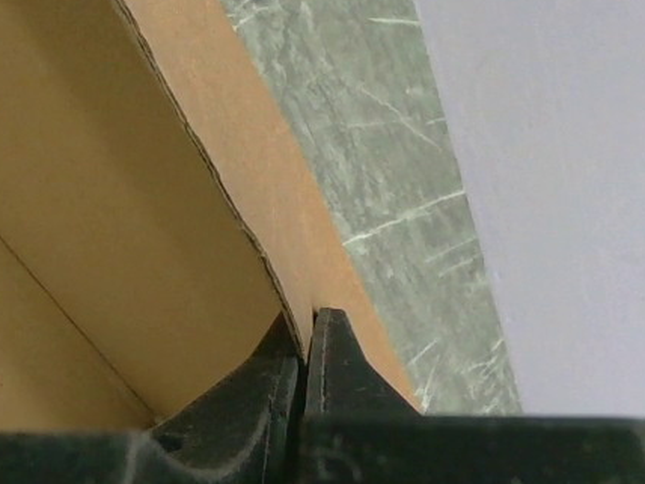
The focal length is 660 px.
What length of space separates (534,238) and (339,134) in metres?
0.225

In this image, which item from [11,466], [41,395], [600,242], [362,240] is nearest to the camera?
[11,466]

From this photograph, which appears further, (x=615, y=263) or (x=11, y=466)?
(x=615, y=263)

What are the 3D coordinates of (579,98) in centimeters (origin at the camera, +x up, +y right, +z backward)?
(10.7, 19.2, -48.1)

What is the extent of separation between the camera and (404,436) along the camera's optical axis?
33 mm

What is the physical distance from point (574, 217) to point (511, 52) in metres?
0.146

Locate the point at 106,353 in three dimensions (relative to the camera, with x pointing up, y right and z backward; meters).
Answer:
(-0.053, -0.102, -0.312)

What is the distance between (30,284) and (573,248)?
429mm

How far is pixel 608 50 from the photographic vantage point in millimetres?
453

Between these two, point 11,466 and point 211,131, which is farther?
point 211,131

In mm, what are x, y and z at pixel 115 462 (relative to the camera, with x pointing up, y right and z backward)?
(-11, -10, -33)

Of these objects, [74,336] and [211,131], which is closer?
[211,131]

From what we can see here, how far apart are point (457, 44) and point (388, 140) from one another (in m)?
0.104

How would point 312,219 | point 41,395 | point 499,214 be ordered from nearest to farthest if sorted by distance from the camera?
point 312,219 → point 41,395 → point 499,214

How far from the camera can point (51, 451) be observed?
0.033m

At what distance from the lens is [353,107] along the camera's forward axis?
1.494 feet

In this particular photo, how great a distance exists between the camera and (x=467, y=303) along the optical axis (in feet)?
1.917

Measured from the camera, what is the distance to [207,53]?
0.115 metres

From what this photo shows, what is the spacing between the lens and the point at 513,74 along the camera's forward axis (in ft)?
1.648

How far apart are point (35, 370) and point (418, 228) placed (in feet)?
1.028

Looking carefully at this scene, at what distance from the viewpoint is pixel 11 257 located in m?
0.284

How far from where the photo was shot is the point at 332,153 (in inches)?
17.28

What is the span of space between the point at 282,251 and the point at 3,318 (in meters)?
0.208
